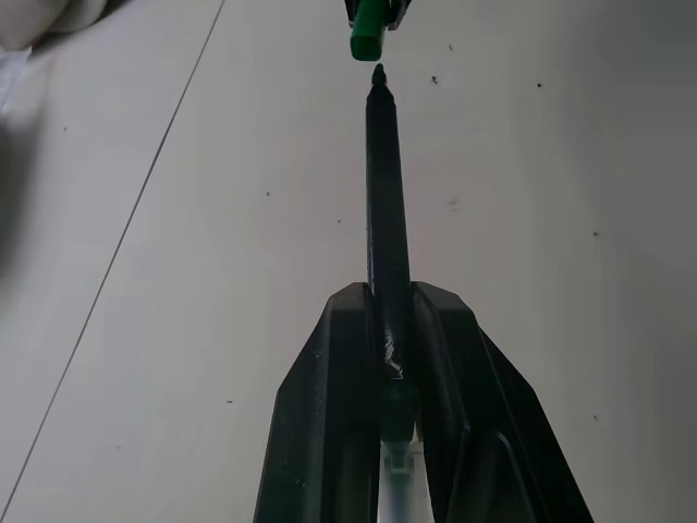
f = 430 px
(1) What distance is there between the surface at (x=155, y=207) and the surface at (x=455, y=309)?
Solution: I get 21.1 cm.
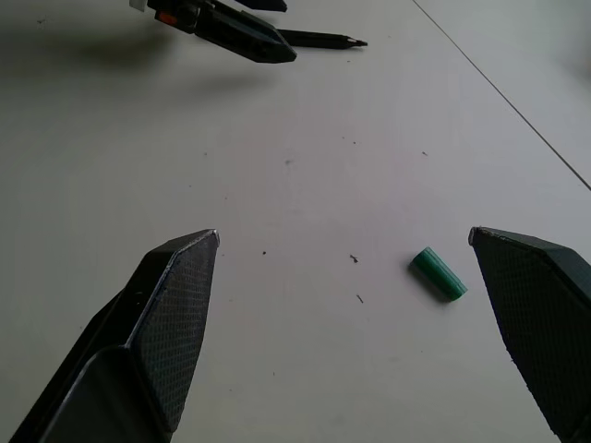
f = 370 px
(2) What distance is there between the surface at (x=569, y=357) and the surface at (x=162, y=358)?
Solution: I get 7.3 cm.
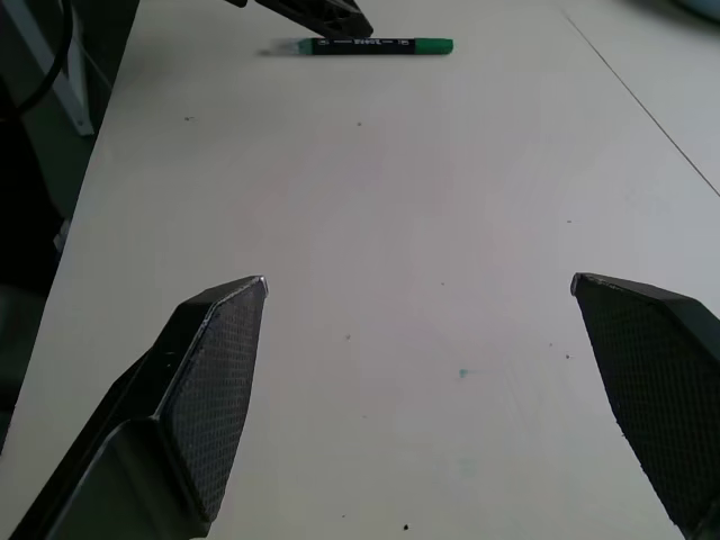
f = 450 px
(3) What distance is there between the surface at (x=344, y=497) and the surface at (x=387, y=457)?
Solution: I get 2.2 cm.
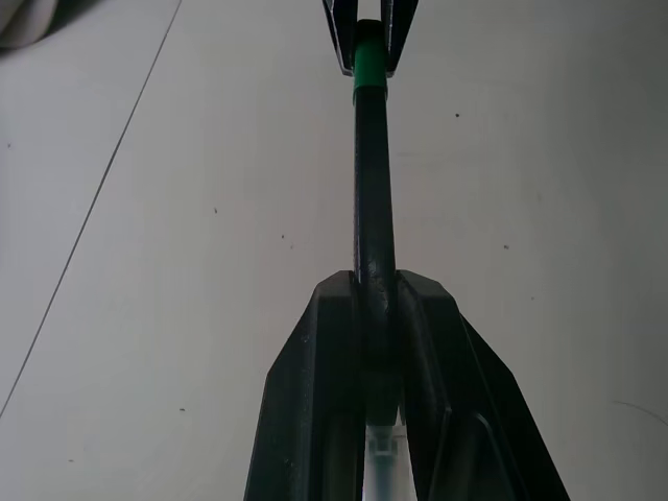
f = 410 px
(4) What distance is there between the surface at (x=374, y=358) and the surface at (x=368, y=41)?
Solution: I get 9.0 cm.
